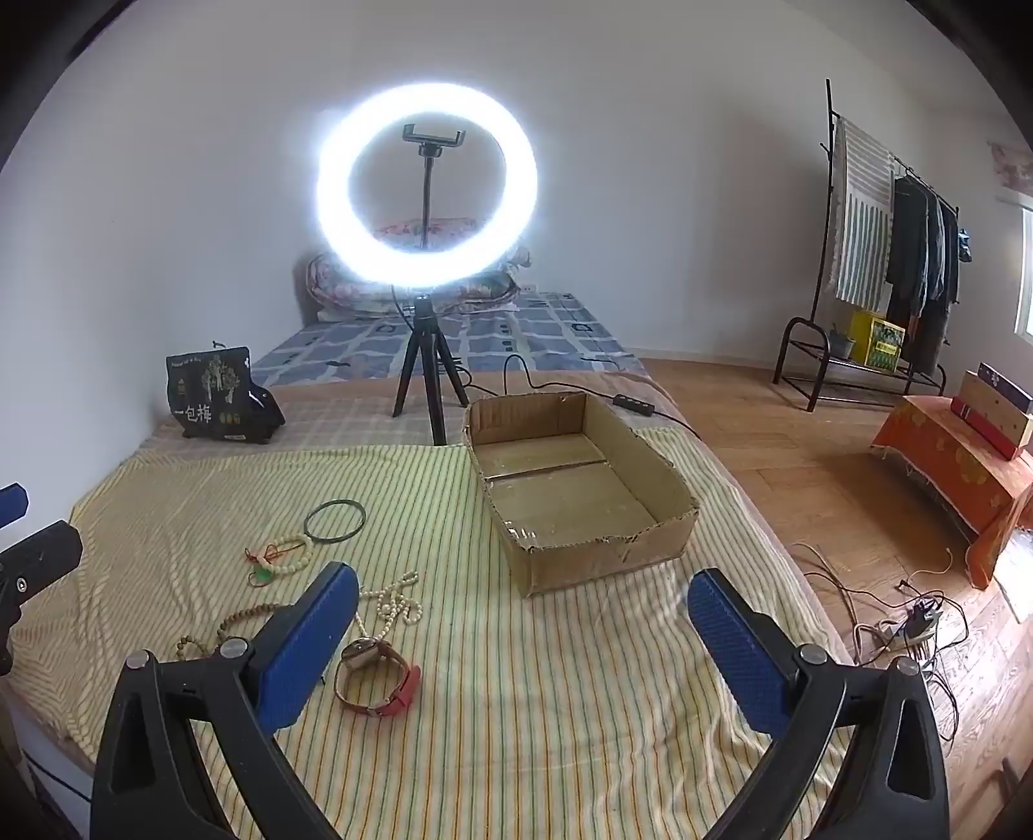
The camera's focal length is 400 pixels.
Between the black tripod seen at [428, 339] and the red-strapped watch seen at [360, 654], the nearer to the camera turns out to be the red-strapped watch.
The real-world width of the cardboard box seen at [586, 503] is close to 7.1 inches.
From the lens, the cardboard box seen at [586, 503] is about 16.4 inches away.
